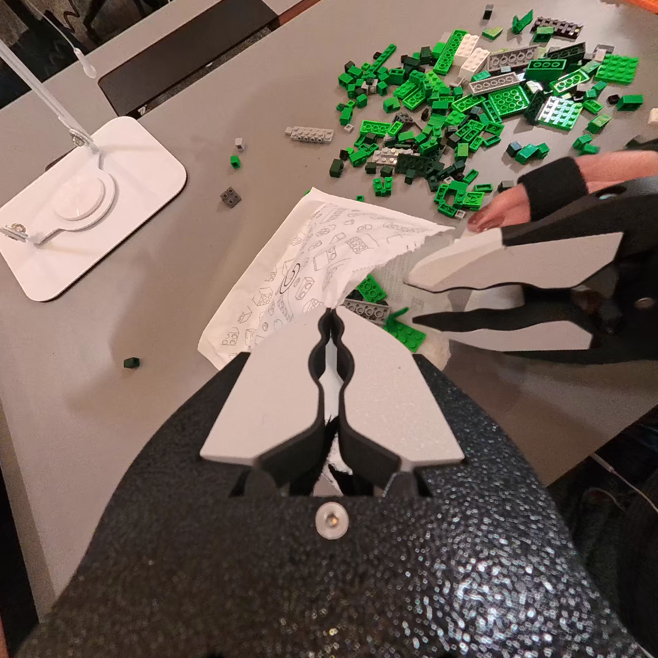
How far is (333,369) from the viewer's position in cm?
17.6

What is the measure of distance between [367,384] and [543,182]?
5.40 inches

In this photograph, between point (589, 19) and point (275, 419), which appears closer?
point (275, 419)

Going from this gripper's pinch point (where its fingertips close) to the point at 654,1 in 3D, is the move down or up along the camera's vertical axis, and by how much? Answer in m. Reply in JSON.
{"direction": "up", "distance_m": 0.337}

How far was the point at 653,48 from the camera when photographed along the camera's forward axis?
0.930 feet

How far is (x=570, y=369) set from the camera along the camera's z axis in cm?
22.1

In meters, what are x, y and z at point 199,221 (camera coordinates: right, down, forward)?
(-0.144, -0.120, 0.307)

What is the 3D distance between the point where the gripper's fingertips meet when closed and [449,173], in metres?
0.228

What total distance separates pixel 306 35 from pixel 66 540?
0.611 meters

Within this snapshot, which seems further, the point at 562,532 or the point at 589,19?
the point at 589,19

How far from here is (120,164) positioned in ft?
1.114

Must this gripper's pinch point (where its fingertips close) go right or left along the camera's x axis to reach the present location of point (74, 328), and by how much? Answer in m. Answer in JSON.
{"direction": "left", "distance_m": 0.271}

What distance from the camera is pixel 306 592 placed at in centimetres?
4.2

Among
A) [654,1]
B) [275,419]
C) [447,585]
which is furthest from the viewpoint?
[654,1]

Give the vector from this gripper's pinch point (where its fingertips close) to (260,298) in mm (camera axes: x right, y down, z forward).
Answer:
(-65, -20, 117)

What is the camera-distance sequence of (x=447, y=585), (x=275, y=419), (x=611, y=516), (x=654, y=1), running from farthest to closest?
(x=654, y=1), (x=611, y=516), (x=275, y=419), (x=447, y=585)

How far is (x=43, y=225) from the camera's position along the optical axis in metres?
0.326

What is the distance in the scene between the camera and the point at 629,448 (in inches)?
11.03

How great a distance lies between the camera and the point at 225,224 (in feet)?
0.991

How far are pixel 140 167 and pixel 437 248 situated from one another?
0.358 m

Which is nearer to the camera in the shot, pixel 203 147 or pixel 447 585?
pixel 447 585

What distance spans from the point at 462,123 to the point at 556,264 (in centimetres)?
24.5

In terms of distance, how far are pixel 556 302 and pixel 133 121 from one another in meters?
0.497

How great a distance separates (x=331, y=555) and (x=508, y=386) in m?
0.232

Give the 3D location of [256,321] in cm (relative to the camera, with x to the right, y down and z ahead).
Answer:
(-6.7, -0.7, 25.5)

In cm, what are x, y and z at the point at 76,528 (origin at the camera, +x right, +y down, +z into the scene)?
(-22.1, 17.4, 24.1)

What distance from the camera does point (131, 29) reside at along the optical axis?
410 millimetres
